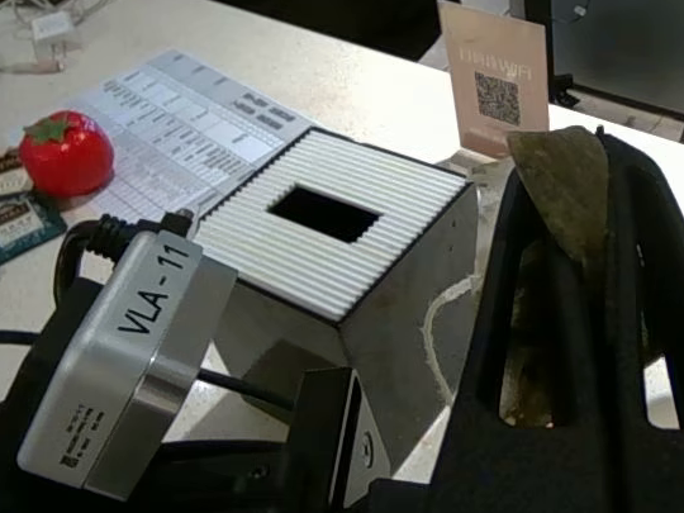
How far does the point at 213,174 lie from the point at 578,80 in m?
1.516

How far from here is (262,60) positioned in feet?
3.220

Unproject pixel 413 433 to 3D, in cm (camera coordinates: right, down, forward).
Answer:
(4.8, 11.6, 54.2)

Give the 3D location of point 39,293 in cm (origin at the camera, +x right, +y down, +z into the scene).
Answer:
(-24.7, 2.9, 75.4)

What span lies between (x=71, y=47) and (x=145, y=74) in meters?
0.163

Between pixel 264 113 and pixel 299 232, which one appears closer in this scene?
pixel 299 232

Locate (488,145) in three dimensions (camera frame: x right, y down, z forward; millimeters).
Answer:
(133, -101, 732)

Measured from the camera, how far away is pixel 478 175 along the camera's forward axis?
0.736 metres

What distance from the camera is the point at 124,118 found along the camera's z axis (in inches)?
37.13

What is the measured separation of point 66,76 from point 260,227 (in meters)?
0.642

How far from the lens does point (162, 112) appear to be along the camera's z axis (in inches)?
36.85

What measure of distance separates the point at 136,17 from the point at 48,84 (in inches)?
6.42

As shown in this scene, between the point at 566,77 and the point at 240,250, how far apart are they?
5.589 feet

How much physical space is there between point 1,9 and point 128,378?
1.191 metres

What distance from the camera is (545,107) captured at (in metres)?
0.645

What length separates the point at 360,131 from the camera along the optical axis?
83.1 cm

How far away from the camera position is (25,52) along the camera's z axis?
3.677 feet

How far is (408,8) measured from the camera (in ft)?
4.832

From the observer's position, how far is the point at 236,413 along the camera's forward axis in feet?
1.968
